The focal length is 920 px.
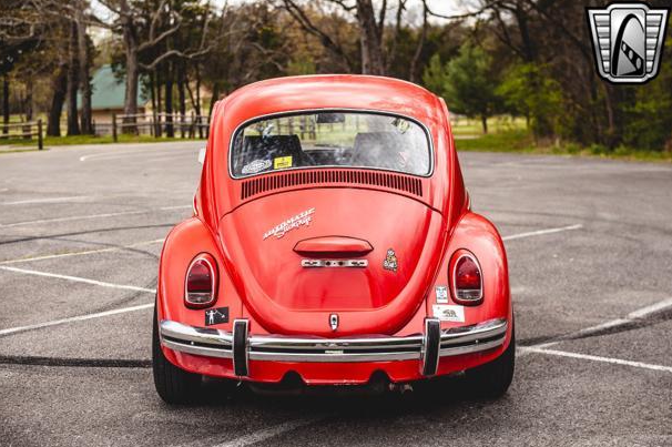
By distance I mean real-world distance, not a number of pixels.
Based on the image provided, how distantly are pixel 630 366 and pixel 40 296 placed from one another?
4741 mm

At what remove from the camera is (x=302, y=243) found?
4503 mm

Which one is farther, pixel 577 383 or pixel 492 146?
pixel 492 146

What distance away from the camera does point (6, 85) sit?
217ft

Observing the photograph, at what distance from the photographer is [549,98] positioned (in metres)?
31.5

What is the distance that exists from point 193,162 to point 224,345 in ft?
69.6

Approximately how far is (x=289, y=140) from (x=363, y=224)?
931 millimetres

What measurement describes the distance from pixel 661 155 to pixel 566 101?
5391 millimetres

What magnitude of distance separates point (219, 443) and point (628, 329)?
11.0 feet

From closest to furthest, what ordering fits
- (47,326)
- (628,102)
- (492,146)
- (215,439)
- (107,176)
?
(215,439) < (47,326) < (107,176) < (628,102) < (492,146)

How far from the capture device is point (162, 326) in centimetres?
455

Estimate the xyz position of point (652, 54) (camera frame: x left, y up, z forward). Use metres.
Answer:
(-8.52, 4.54, 24.70)

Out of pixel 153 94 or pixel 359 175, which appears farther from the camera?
pixel 153 94

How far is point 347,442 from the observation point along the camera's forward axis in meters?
4.23

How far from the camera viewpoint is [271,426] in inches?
176

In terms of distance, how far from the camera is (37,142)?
131 ft

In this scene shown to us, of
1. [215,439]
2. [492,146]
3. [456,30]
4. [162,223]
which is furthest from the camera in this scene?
[456,30]

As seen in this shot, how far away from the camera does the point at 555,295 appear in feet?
24.8

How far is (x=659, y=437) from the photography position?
422cm

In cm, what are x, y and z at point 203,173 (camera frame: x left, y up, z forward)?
(77, 29, 535)

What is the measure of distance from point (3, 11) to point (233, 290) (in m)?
43.6

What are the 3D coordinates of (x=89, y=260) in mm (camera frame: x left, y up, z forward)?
(2533, -376, 9398)

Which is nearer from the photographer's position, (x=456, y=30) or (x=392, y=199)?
(x=392, y=199)
